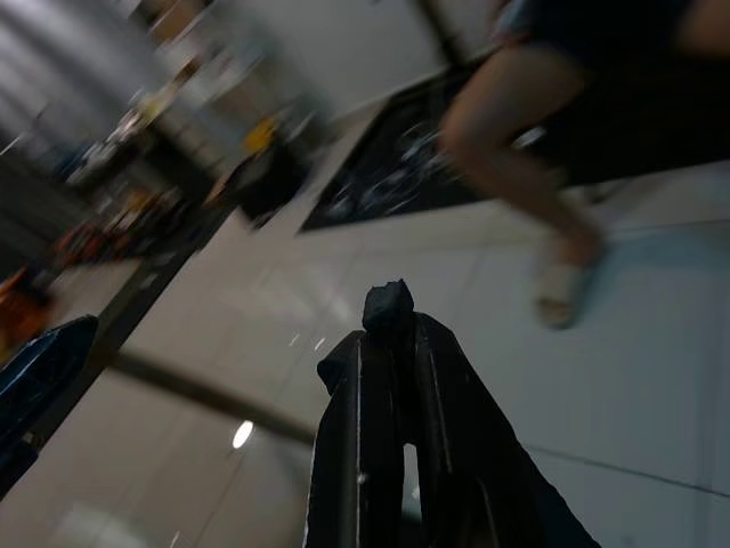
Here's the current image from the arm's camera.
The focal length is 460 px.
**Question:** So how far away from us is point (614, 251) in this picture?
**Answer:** About 1.005 metres

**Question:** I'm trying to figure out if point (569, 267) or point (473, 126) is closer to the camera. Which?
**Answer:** Point (473, 126)

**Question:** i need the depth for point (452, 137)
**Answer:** About 0.846 metres

